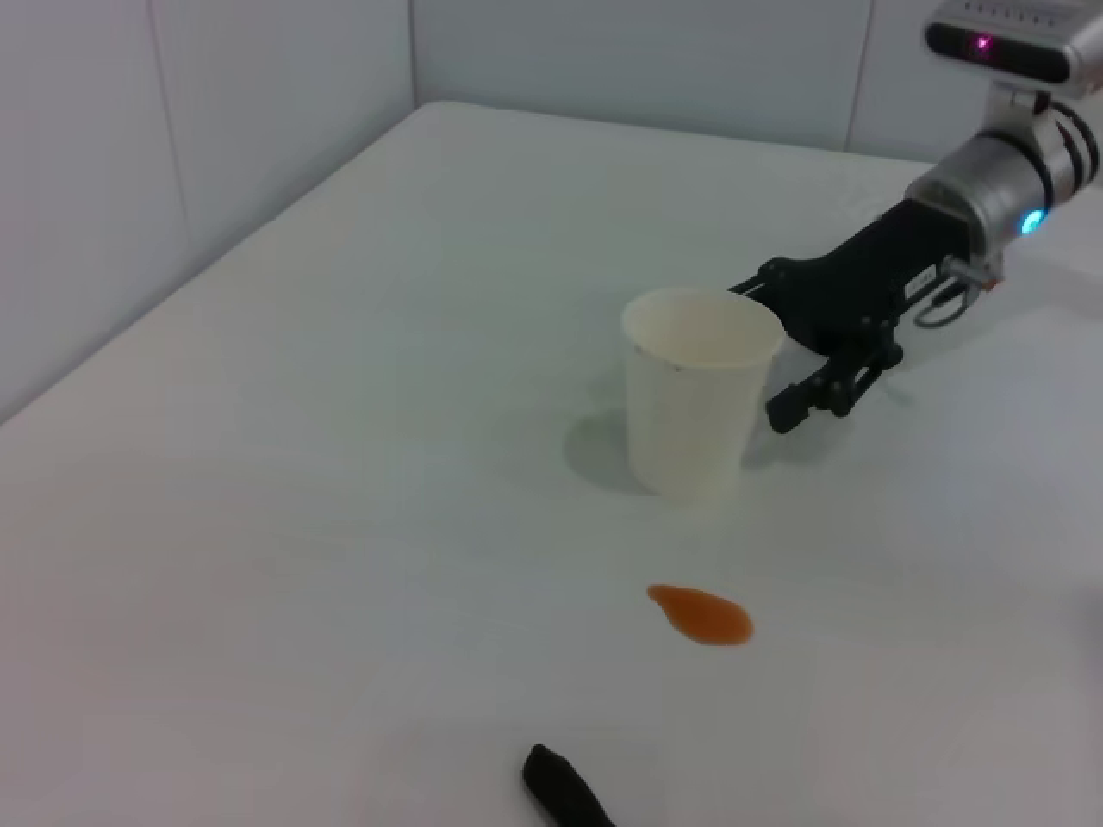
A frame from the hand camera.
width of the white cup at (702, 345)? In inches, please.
2.3 in or so.
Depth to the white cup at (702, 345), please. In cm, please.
The depth is 48.4 cm.
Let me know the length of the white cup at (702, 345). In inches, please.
3.8 in, roughly.
